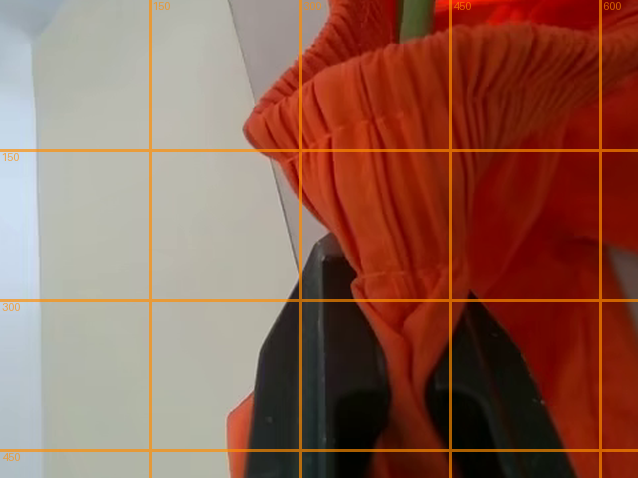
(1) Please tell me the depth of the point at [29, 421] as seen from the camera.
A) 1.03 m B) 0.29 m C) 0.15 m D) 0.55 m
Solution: D
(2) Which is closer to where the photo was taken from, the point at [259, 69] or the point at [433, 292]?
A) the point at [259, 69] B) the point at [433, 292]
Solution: B
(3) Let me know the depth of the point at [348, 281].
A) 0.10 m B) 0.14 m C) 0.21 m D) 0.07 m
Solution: D
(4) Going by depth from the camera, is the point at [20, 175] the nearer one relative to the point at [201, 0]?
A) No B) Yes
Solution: A
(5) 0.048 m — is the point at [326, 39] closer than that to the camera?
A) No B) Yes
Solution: A
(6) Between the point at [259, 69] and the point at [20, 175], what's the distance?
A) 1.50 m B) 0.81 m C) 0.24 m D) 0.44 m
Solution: D
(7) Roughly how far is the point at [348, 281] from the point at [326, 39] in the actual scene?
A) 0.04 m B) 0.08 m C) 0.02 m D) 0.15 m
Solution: A
